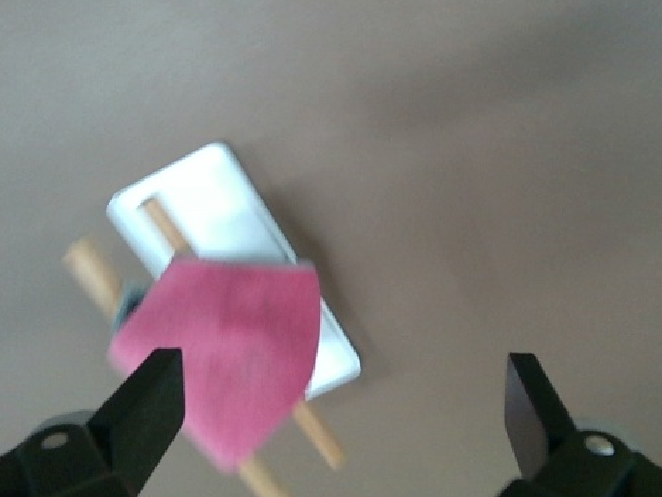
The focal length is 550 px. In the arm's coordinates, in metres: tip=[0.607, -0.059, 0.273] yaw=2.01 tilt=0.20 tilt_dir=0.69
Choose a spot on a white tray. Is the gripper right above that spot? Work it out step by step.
White tray: at (205, 191)
Spot straight below the gripper: (349, 155)
Offset right in the picture ≈ -0.115 m
Offset up in the picture ≈ -0.023 m
Picture right, in the arm's axes = (cos(yaw), sin(yaw)) = (cos(2.01), sin(2.01)) = (-0.425, 0.905)
Picture up, in the arm's axes = (-sin(yaw), cos(yaw)) = (-0.905, -0.425)
Move = offset right * picture right + offset up * picture up = -0.115 * (-0.425, 0.905) + (-0.023) * (-0.905, -0.425) = (0.070, -0.094) m
New position = tip + move = (0.607, -0.059) + (0.070, -0.094) = (0.677, -0.153) m
Length of the move = sqrt(0.070^2 + (-0.094)^2) = 0.117 m
Lined up (within 0.02 m)? 0.117 >= 0.02, so no
